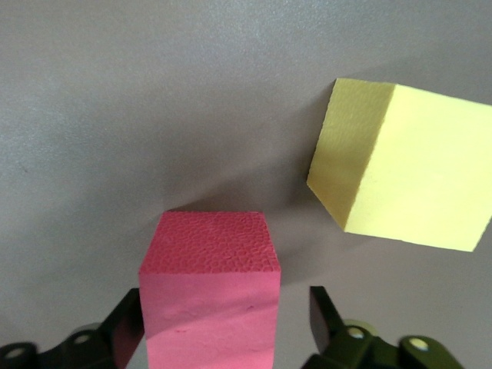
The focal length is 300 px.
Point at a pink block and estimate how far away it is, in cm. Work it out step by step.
Pixel: (209, 274)
Edges: (140, 290), (279, 290)
Apparent size = 279 - 140 = 139 px
Actual size ≈ 6.0 cm
Depth = focal length × actual size / apparent size = 300 × 6.0 / 139 = 12.9 cm
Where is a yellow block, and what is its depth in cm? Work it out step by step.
Pixel: (400, 171)
Edges: (392, 237), (417, 89)
Apparent size = √((417 - 392)² + (237 - 89)²) = 150 px
Actual size ≈ 6.0 cm
Depth = focal length × actual size / apparent size = 300 × 6.0 / 150 = 12.0 cm
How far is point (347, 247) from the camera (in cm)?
19.5
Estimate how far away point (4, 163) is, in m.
0.157
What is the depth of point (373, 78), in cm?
15.9
